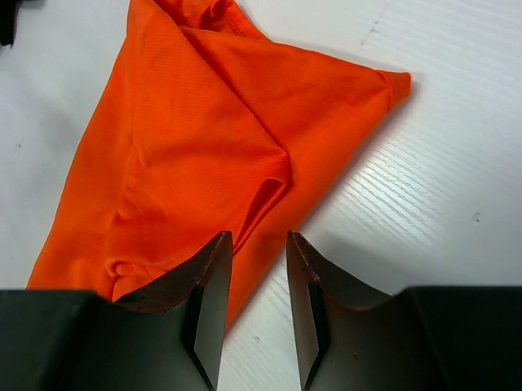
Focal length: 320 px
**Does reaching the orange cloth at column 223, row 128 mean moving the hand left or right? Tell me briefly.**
Confirmed: left.

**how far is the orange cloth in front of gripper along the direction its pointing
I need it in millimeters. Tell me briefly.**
Around 65 mm forward.

